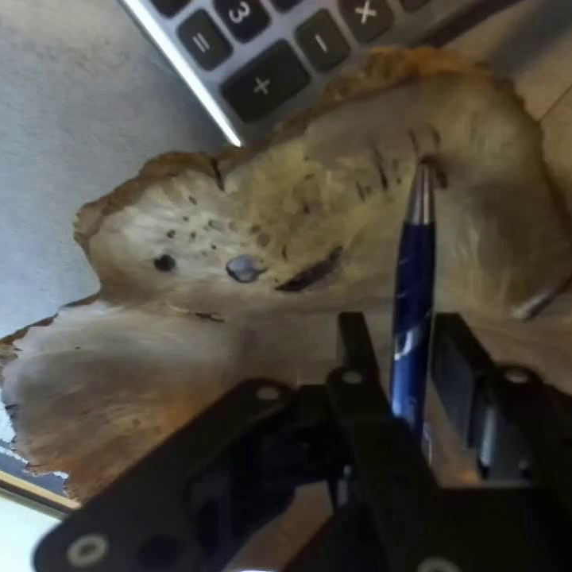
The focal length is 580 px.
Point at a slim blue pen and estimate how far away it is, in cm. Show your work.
Position in the image: (416, 263)
Edges: (394, 298), (433, 301)
Size in the image = sqrt((433 - 394)^2 + (301 - 298)^2) = 39 px
True size: about 1.0 cm
Distance from the camera = focal length * true size / size in the image = 580 * 1.0 / 39 = 14.9 cm
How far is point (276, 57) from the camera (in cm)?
16.8
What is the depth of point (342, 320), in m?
0.161
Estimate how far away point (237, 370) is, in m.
0.215
